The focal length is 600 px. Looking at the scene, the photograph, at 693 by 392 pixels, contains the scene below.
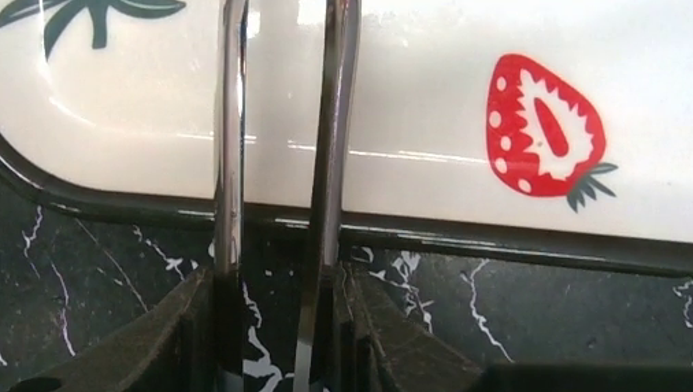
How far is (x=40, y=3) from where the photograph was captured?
153 millimetres

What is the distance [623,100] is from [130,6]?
0.13 metres

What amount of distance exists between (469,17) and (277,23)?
1.94 inches

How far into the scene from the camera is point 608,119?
159mm

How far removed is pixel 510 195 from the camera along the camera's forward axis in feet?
0.52

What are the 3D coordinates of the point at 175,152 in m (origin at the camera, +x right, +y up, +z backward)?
(-0.046, 0.012, -0.158)

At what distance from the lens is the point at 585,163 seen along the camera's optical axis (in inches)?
6.33

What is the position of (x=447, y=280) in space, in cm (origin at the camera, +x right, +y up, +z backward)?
(2.8, -2.4, -17.1)

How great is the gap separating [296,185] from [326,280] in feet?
0.09

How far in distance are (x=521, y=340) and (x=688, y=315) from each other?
0.05 m

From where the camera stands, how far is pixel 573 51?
156 millimetres

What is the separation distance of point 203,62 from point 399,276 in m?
0.08

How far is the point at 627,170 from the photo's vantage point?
6.35 inches

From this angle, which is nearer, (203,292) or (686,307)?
(203,292)

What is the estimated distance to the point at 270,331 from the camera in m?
0.17

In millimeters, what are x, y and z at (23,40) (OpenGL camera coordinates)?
(-86, 41, -152)

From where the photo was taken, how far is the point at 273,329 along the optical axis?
6.84 inches

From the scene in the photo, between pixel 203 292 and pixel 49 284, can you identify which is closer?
pixel 203 292

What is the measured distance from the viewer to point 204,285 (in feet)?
0.46

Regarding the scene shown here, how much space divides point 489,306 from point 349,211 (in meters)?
0.05

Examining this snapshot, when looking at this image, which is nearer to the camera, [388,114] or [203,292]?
[203,292]
